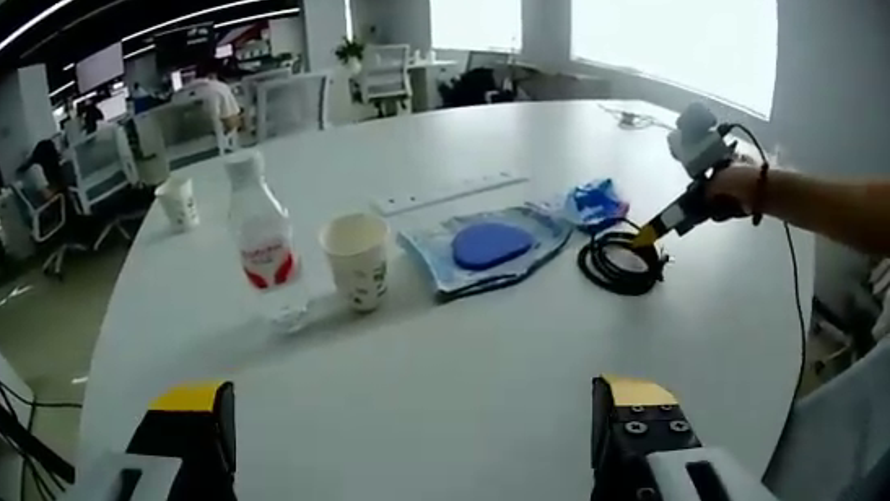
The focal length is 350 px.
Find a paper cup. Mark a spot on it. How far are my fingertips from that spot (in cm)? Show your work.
Where the fingertips would meet: pixel (396, 371), depth ≈ 12.4 cm
Paper cup: pixel (357, 257), depth ≈ 30.1 cm
Ahead = object depth - fingertip depth = 30.1 - 12.4 = 17.7 cm
Right of the fingertips ≈ -3.8 cm
Down from the fingertips ≈ -3.3 cm
Total distance = √(ahead² + right² + down²) = √(17.7² + (-3.8)² + (-3.3)²) = 18.4 cm
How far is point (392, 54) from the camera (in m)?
2.995
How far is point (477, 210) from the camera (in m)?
0.514
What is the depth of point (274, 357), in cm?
29.9
